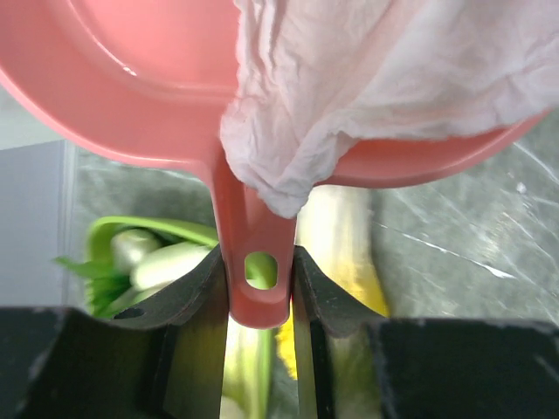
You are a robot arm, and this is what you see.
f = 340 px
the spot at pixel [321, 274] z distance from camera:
0.109 meters.
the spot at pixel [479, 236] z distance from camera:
0.342 meters.
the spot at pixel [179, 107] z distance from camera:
0.109 meters.
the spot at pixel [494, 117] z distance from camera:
0.082 meters.
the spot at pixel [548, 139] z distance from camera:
0.301 meters.
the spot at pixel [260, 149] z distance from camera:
0.099 meters.
